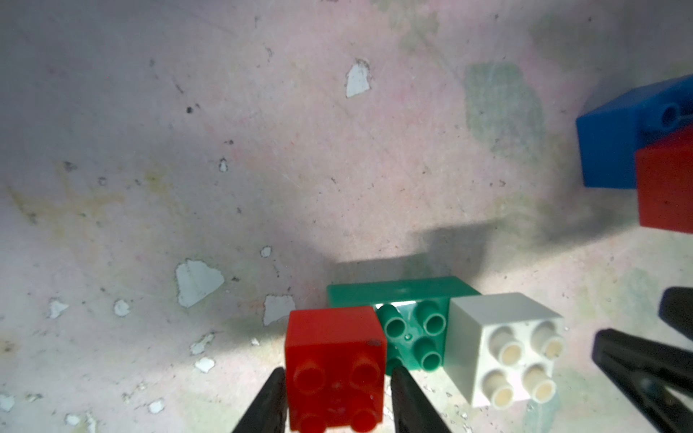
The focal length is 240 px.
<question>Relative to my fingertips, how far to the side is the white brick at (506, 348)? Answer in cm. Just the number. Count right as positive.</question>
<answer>5.5</answer>
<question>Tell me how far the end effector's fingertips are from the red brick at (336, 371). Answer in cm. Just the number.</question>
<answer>2.3</answer>
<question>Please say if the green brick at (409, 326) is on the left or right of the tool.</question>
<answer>right</answer>
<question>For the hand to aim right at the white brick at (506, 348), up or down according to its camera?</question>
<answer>up</answer>
